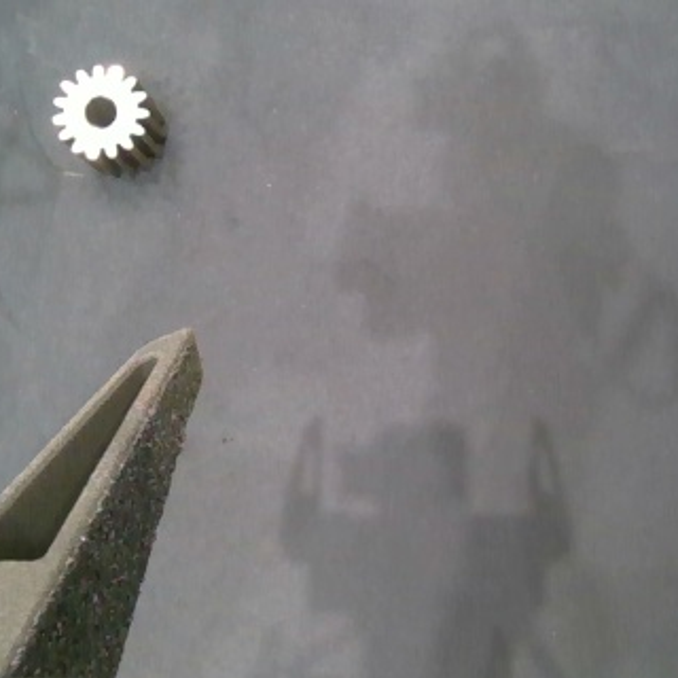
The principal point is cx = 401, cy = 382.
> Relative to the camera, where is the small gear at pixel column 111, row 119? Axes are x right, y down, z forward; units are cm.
[-13.3, -12.1, 31.4]
